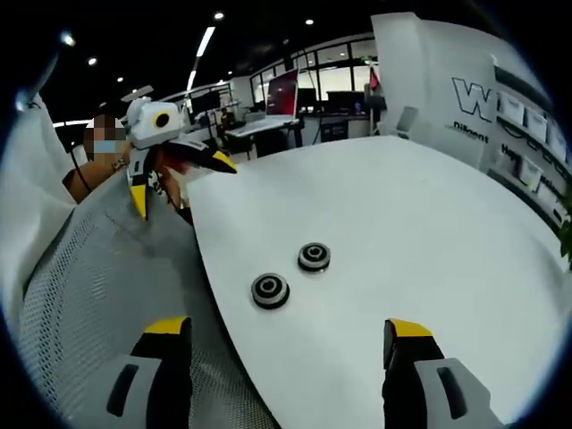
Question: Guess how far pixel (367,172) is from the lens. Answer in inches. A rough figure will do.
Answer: Close to 19 inches.

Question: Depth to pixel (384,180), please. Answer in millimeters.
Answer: Looks like 447 millimeters.

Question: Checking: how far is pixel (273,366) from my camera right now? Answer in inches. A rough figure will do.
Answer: Estimated at 6 inches.

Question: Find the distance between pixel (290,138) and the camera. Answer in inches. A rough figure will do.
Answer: 89 inches, roughly.

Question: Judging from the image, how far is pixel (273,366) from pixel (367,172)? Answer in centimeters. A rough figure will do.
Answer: Around 51 centimeters.

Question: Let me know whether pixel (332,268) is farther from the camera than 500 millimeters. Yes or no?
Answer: No.

